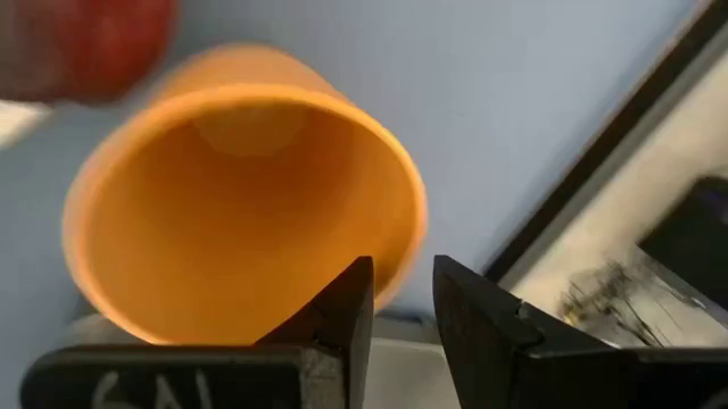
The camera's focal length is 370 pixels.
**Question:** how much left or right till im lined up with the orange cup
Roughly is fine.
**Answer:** left: 6 centimetres

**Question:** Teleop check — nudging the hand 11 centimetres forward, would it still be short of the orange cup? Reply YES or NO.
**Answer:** NO

